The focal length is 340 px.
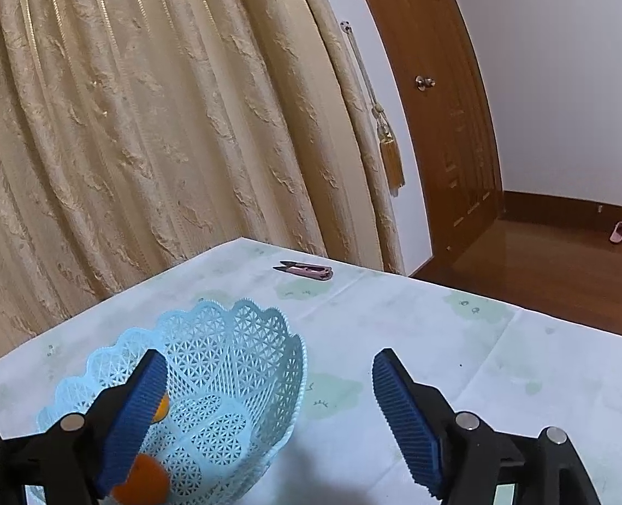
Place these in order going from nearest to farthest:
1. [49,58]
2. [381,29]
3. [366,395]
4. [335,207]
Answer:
[366,395]
[49,58]
[335,207]
[381,29]

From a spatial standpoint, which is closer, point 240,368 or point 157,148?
point 240,368

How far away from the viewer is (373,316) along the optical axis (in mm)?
293

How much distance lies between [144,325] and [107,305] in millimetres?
122

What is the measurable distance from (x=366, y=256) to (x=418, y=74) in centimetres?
98.6

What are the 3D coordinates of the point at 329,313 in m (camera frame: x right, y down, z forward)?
(0.018, 0.058, 0.317)

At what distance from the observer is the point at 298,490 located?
0.504 ft

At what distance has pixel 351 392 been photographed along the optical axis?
0.22 metres

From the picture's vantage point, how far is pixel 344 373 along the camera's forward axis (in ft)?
0.78

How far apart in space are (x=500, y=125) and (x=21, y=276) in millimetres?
2529

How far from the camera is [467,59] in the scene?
5.551 ft

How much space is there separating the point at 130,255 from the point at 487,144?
2106 millimetres

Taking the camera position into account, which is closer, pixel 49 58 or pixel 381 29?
pixel 49 58

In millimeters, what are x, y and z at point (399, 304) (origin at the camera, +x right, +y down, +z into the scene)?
(81, 46, 298)

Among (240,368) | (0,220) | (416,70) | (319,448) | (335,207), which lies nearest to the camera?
(319,448)

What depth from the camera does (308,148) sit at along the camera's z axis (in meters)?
0.90

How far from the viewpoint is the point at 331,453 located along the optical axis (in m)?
0.17

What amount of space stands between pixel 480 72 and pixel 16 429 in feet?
8.51

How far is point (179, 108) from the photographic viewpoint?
2.368 feet

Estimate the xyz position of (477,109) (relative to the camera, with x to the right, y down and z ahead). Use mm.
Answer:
(1065, -890, 1785)

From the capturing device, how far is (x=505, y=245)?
1.79 m

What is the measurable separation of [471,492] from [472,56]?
2.40 metres

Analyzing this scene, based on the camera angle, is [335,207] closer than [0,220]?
No
